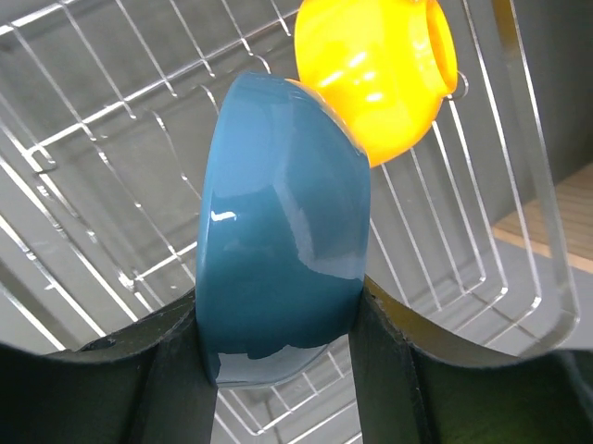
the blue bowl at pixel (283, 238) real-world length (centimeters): 9.0
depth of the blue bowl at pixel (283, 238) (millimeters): 91
